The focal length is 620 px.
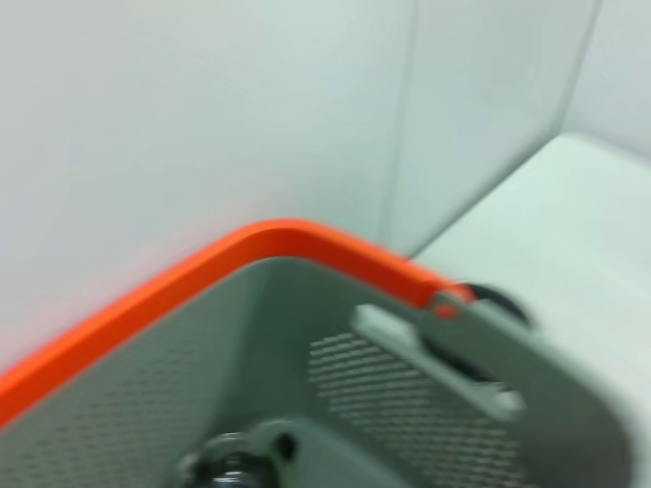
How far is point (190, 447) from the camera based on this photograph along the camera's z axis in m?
0.429

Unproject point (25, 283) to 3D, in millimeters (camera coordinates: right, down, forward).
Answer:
(-133, 16, 285)

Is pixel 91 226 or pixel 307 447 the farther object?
pixel 307 447

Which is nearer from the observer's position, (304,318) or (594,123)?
(304,318)

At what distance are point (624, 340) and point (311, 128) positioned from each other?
0.337m

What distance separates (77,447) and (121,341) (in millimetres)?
67

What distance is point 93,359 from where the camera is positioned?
1.038 feet

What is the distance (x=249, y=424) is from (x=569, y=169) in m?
0.465

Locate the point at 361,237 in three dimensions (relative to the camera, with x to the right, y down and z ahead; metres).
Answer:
(0.036, -0.009, 0.513)

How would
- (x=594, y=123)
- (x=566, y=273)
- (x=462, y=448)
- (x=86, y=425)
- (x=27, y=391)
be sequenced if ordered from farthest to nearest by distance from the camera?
(x=594, y=123) > (x=566, y=273) > (x=462, y=448) > (x=86, y=425) > (x=27, y=391)

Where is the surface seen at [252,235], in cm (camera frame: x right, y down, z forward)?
(-3.8, -0.8, 35.7)

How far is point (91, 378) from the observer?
0.321 meters

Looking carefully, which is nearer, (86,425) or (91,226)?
(91,226)

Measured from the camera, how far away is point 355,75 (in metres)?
0.397

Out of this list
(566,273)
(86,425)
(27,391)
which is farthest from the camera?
(566,273)

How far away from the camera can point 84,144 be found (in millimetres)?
271

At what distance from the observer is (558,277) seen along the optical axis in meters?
0.582

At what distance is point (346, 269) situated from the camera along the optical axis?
366 mm

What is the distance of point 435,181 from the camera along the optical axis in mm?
579

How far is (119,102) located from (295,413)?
0.287 meters

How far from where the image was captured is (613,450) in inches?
11.59

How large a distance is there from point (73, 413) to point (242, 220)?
0.142 meters
